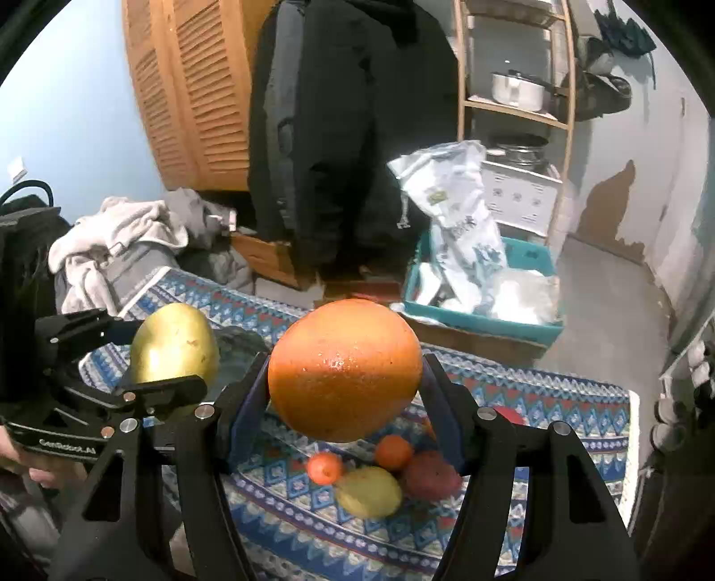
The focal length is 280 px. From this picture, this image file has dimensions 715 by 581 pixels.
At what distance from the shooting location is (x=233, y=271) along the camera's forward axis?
1.052 m

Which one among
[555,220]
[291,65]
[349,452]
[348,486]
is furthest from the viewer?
[555,220]

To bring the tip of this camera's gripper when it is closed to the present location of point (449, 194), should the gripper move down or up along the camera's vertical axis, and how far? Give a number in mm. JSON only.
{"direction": "up", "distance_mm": 229}

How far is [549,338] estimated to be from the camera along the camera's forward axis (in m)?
0.442

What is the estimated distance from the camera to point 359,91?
45.2cm

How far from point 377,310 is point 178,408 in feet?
0.409

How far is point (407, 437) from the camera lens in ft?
1.109

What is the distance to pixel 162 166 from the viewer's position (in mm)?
978

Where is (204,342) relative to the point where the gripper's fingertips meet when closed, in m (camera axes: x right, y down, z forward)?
(-0.089, -0.003, 0.024)

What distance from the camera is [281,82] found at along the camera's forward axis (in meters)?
0.470

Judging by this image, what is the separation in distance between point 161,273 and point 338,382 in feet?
2.499

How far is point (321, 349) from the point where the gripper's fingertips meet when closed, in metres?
0.041

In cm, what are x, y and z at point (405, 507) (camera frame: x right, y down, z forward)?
(7.6, 28.1, 26.5)

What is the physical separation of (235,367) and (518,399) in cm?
46.6

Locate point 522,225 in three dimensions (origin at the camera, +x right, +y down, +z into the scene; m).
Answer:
(0.467, -0.169, 0.609)

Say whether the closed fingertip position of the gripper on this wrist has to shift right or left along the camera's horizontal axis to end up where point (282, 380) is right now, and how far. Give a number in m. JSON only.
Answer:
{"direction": "left", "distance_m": 0.024}

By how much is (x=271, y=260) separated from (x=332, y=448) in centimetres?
80.9

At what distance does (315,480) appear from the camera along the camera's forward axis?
26.9 centimetres

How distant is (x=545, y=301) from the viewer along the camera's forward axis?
44.9 cm

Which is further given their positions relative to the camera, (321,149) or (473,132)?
(473,132)

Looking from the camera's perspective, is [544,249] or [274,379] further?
[544,249]

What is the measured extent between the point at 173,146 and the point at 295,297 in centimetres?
82.7

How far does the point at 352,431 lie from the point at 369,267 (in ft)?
2.895

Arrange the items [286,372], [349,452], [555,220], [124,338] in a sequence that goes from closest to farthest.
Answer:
[286,372] < [124,338] < [349,452] < [555,220]

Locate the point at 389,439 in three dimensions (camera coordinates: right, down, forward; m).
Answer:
(0.055, 0.189, 0.307)

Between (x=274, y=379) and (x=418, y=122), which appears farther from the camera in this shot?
(x=418, y=122)

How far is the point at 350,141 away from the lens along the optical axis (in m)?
0.502
